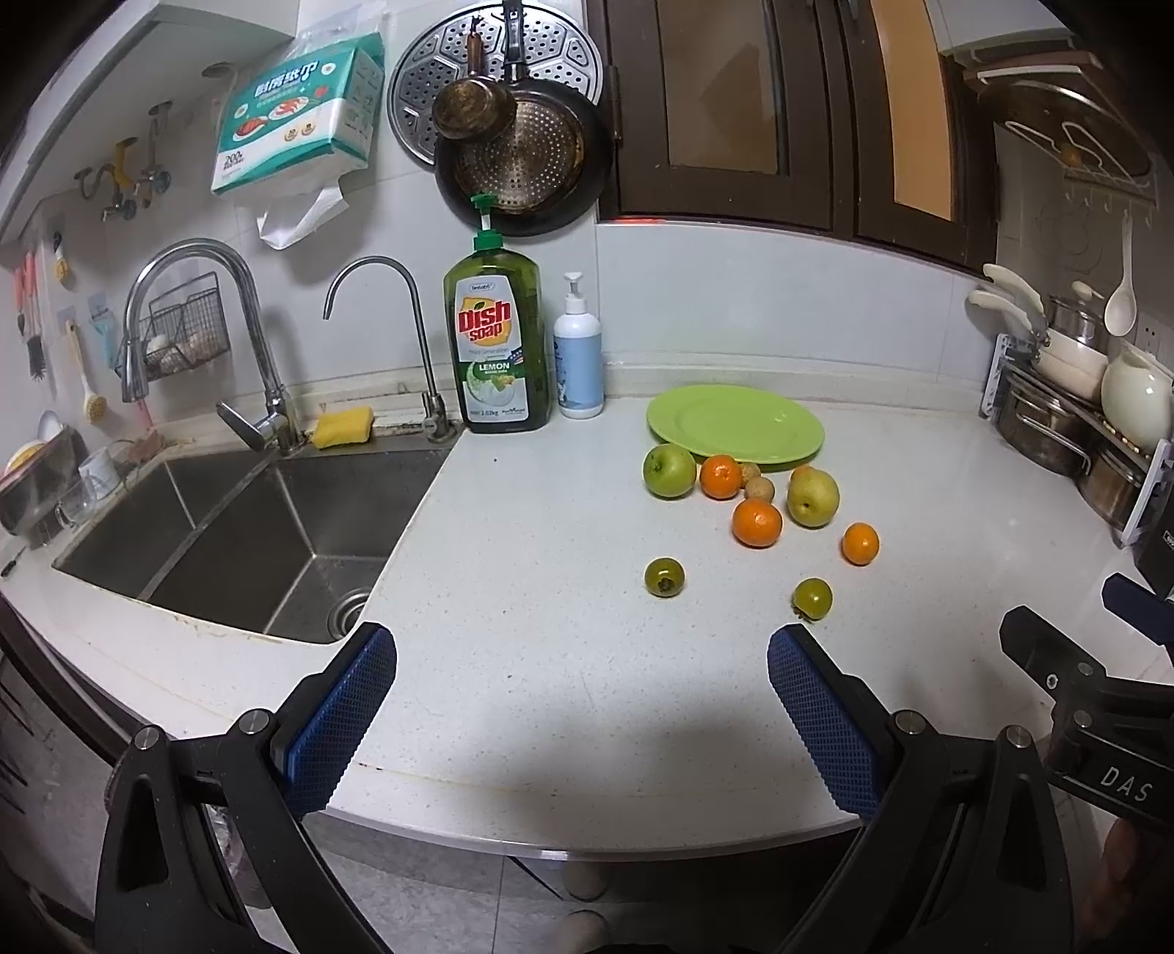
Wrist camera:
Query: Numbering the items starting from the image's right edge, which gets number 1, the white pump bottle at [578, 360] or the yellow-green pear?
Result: the yellow-green pear
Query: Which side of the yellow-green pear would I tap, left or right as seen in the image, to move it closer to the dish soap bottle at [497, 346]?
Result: right
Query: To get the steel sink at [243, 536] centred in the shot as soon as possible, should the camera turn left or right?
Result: left
